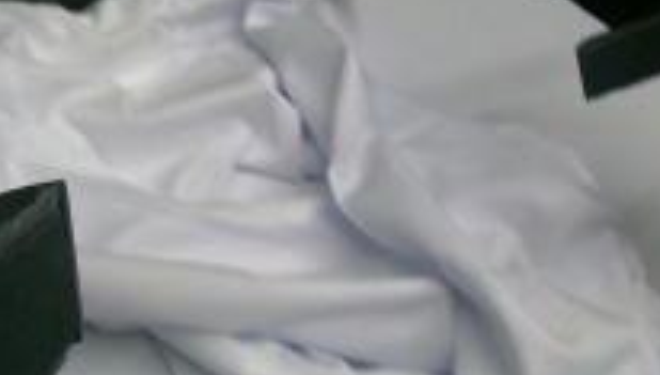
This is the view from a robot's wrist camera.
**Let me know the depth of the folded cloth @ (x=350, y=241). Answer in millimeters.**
about 240 mm

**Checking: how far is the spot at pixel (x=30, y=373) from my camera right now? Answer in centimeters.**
about 7.6 cm

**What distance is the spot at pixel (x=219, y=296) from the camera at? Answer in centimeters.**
about 18.6 cm

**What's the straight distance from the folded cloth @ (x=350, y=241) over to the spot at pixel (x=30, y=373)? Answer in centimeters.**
about 16.8 cm

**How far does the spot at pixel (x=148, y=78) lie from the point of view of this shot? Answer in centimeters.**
about 27.4 cm

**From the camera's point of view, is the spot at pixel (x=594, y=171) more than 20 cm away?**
yep

